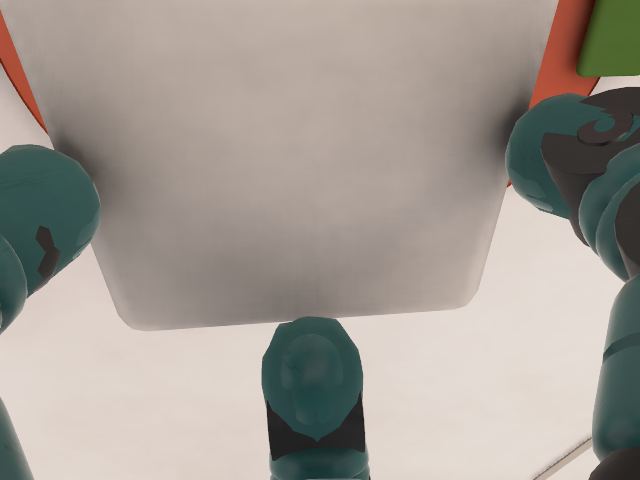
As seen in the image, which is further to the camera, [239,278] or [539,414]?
[539,414]

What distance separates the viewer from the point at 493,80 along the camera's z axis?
0.345 feet

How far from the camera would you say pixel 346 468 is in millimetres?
119

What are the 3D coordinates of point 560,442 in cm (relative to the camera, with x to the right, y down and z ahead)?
(24.5, 20.7, 55.9)

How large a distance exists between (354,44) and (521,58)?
32 millimetres

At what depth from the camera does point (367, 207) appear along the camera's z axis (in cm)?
12.3

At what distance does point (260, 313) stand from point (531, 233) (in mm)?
292

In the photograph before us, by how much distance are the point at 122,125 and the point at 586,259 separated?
38.1 centimetres

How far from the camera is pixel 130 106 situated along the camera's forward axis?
0.10 m

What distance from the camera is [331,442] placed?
12.0 cm

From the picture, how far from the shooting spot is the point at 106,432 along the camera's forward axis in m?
0.50

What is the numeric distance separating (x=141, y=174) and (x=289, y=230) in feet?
0.11

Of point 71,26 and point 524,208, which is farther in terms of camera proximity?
point 524,208

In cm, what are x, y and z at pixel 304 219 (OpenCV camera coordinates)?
(-0.4, -0.5, 12.4)

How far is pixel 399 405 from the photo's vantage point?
501 millimetres

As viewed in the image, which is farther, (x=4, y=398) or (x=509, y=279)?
(x=4, y=398)

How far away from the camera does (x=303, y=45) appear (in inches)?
3.83

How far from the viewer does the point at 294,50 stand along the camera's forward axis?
0.321 ft

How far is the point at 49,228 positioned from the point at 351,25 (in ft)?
0.20

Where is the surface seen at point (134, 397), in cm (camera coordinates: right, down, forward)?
(-15.8, 13.4, 46.7)

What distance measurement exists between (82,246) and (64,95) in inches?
1.09

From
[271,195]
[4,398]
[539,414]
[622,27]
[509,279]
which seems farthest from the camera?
[539,414]

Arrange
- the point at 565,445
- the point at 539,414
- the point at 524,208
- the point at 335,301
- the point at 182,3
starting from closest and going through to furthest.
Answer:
the point at 182,3
the point at 335,301
the point at 524,208
the point at 539,414
the point at 565,445
